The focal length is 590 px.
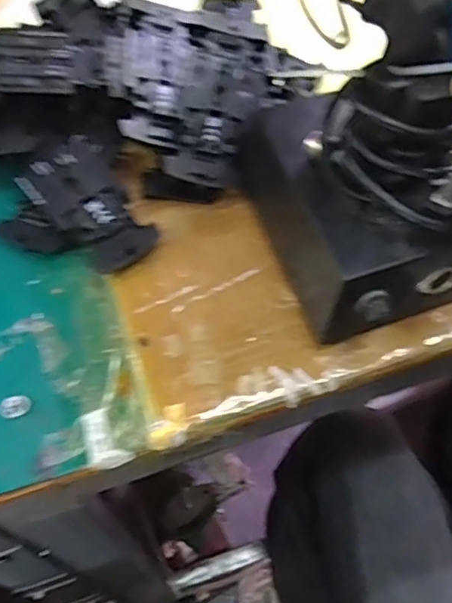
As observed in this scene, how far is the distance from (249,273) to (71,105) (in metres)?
0.167

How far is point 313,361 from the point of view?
1.063 ft

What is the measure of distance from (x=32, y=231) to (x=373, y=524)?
373 millimetres

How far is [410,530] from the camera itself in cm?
49.8

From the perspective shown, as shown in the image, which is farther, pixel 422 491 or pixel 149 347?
pixel 422 491

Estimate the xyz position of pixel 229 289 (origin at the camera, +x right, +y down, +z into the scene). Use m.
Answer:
(0.002, -0.007, 0.345)

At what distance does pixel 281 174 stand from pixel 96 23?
0.182 meters

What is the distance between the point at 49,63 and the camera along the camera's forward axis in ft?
1.254

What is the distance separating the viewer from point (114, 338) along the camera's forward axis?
33.1 cm

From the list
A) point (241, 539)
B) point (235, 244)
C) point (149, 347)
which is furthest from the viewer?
point (241, 539)

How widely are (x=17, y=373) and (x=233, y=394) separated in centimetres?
11.9

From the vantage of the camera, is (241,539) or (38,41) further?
(241,539)

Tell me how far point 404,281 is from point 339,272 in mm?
41

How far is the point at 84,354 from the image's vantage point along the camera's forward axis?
0.327 meters

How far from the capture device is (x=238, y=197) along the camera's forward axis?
37.8cm

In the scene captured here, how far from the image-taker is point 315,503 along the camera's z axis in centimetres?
56.7

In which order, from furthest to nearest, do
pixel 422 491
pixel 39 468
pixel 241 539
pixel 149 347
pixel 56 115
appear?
pixel 241 539
pixel 422 491
pixel 56 115
pixel 149 347
pixel 39 468

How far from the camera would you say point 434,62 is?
262mm

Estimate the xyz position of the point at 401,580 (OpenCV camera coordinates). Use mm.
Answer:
(147, 232, 468)

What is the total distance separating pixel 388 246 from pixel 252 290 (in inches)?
3.29

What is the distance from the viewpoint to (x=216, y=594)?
0.944m

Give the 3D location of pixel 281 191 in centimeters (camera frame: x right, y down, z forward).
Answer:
(3.1, -6.0, 32.9)

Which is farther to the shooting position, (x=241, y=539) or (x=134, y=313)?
(x=241, y=539)
